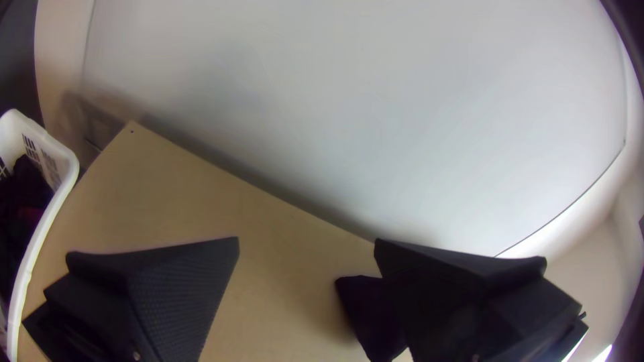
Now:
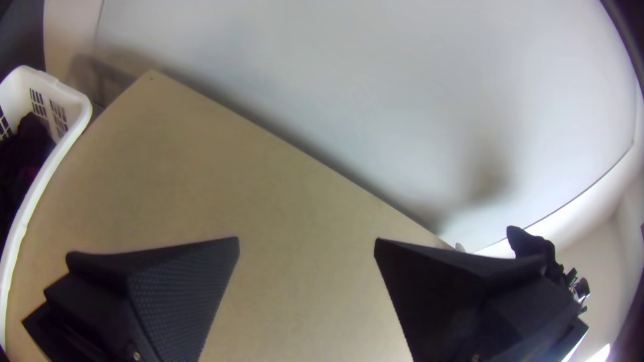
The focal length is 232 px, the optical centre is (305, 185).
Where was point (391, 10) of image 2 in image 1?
[357, 50]
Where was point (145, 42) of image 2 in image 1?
[127, 88]
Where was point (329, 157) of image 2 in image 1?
[308, 196]
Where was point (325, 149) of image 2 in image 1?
[303, 189]
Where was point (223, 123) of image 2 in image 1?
[200, 176]
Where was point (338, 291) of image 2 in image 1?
[313, 330]
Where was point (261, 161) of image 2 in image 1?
[236, 211]
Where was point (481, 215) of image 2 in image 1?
[469, 238]
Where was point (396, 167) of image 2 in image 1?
[375, 202]
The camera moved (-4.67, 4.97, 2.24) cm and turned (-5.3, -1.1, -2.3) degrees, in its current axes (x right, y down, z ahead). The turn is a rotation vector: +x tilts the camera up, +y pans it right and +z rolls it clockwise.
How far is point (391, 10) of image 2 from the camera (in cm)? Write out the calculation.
Match in image 1: (357, 50)
Lens distortion: too large to triangulate
Depth ≈ 31.8 cm
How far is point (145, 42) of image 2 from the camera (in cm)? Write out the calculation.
Match in image 1: (127, 88)
Lens distortion: too large to triangulate
Depth ≈ 40.7 cm
